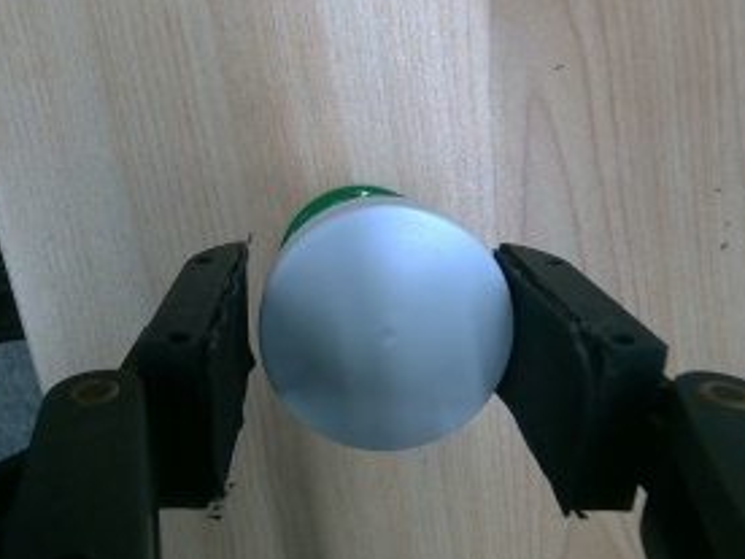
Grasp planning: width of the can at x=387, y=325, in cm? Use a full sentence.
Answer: The can at x=387, y=325 measures 3.8 cm across.
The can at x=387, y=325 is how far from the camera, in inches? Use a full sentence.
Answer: The z-distance from the camera to the can at x=387, y=325 is 3.3 in.
